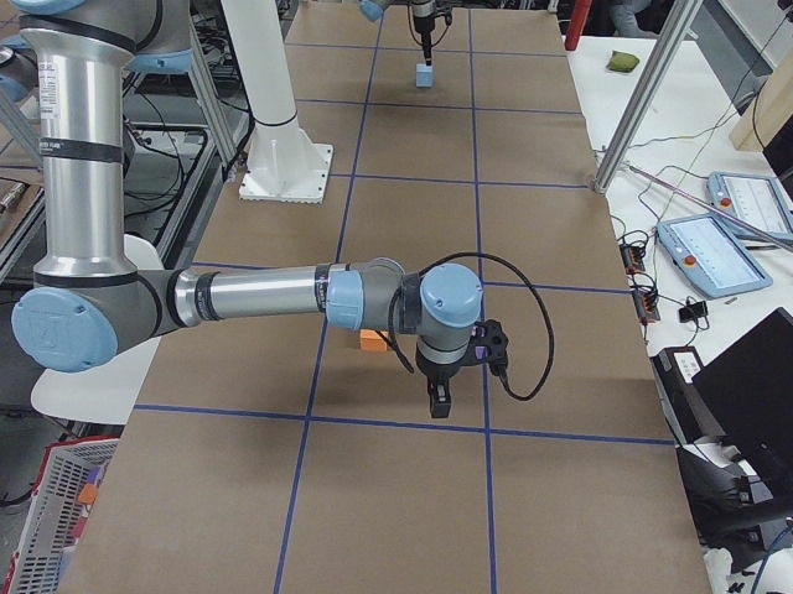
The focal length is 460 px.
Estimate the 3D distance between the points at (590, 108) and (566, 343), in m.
1.207
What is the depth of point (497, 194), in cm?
142.8
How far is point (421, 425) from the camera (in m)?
1.010
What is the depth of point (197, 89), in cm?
123.4
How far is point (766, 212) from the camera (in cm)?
151.0
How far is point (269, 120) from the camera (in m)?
1.249
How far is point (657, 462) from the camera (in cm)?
96.3
